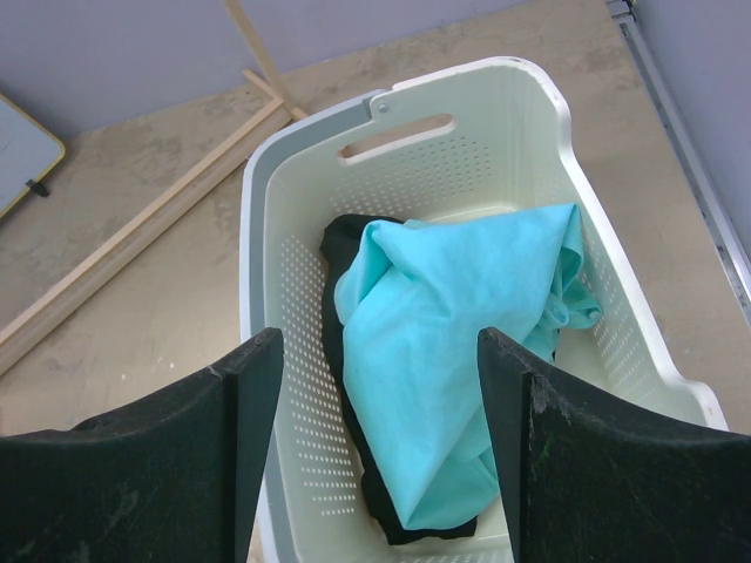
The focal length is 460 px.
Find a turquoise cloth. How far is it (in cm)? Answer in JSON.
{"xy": [424, 284], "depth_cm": 34.3}
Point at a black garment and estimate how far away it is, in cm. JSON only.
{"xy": [340, 245], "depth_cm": 47.2}
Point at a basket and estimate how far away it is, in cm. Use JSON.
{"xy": [501, 157], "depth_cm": 45.6}
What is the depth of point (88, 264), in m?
0.617
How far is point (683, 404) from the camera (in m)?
0.267
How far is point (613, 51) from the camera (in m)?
0.589
